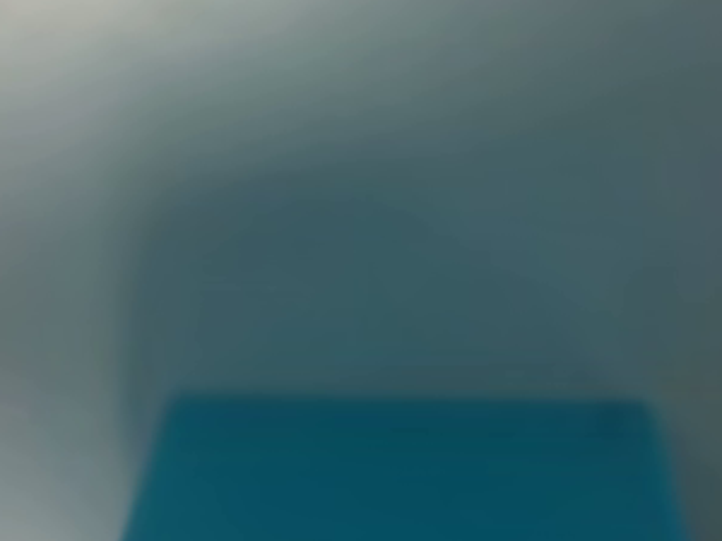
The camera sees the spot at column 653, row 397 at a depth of 12.1 cm.
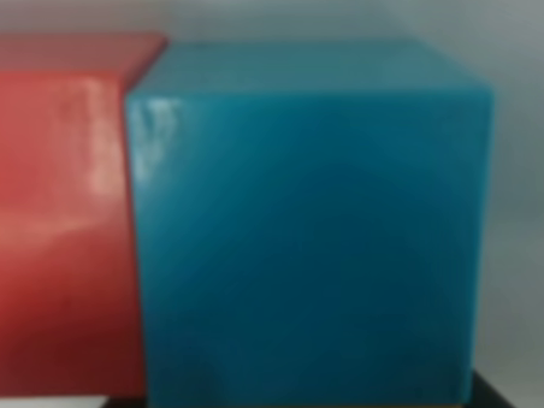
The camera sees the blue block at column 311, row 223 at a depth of 8.3 cm.
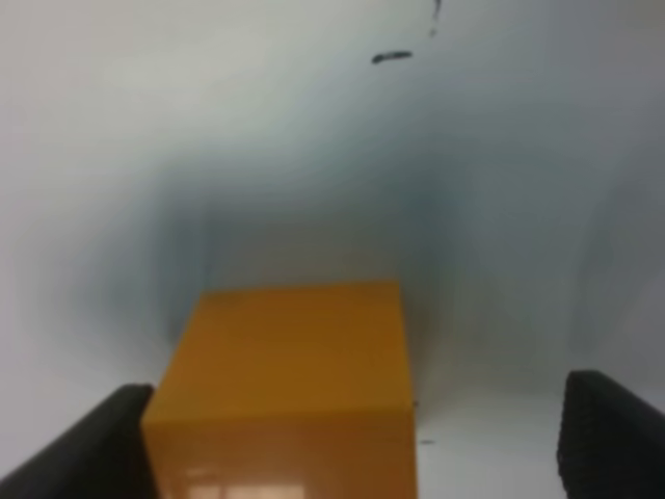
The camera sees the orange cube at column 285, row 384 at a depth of 9.8 cm.
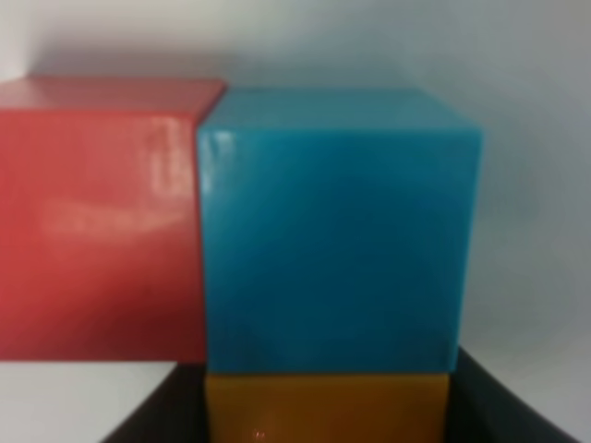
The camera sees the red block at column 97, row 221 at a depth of 8.4 cm.
